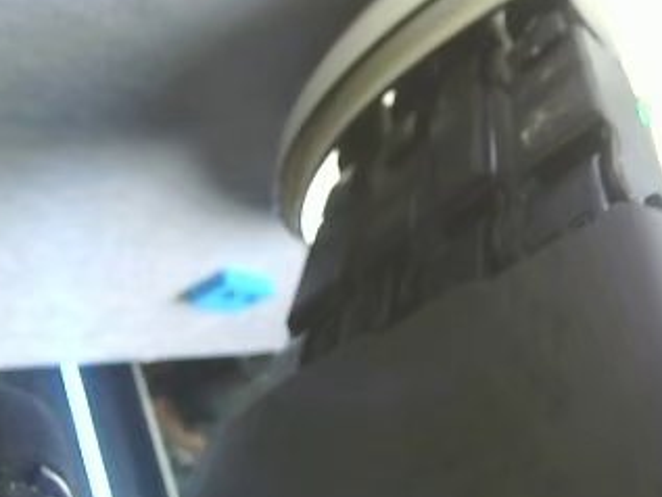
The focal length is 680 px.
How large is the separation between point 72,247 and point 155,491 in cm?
43.3

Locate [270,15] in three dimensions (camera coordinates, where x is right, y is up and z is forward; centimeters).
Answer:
(-1.6, 6.1, 17.8)

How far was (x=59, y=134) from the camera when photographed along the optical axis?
0.189 m

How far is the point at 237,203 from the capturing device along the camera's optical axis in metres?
0.268

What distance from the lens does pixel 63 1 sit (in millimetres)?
148

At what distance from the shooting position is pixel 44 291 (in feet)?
0.888

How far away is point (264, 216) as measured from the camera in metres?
0.288

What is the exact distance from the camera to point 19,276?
253 millimetres

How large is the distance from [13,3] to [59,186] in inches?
3.01

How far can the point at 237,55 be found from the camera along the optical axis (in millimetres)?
187

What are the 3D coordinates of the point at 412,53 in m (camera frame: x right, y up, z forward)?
(0.018, 0.042, 0.147)

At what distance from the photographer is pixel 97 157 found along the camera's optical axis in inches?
8.05

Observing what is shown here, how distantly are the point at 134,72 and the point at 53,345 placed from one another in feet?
0.625

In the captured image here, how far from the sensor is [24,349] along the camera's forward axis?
31.7 cm

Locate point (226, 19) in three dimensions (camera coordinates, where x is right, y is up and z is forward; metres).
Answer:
(-0.026, 0.058, 0.173)
